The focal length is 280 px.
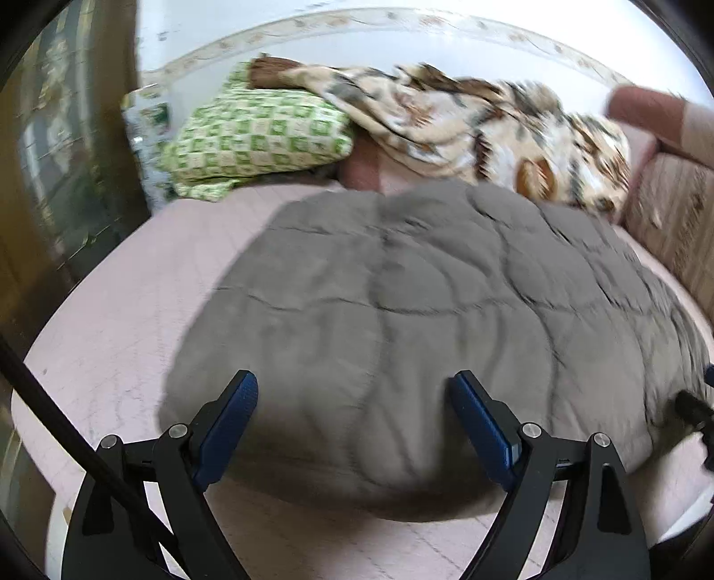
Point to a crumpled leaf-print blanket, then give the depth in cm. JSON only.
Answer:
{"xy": [491, 133], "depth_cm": 50.3}

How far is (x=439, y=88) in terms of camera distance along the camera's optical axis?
0.558 m

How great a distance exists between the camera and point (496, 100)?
51.5 cm

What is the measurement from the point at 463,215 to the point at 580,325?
0.413 feet

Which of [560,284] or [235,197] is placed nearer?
[560,284]

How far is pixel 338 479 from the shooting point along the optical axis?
10.2 centimetres

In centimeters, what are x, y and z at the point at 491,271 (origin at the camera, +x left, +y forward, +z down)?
(-8.4, 15.7, -1.7)

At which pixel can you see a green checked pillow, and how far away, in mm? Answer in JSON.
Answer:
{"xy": [254, 138], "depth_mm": 499}

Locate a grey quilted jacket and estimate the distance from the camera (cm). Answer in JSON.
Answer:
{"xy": [401, 312], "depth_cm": 14.8}

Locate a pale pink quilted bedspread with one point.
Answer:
(111, 304)

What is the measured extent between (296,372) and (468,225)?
161mm

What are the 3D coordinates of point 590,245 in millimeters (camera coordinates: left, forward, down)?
(-236, 198, -53)

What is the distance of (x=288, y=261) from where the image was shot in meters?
0.200

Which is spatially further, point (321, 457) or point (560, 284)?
point (560, 284)

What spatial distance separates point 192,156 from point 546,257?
0.732 metres

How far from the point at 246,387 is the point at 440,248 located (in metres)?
0.147

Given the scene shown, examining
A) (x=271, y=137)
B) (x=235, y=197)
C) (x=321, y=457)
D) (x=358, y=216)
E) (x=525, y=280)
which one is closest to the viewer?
(x=321, y=457)

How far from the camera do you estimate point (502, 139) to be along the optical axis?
50.3 centimetres

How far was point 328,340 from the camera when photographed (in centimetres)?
14.4

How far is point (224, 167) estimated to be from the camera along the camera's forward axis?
55.2 cm

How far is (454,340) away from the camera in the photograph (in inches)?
5.09
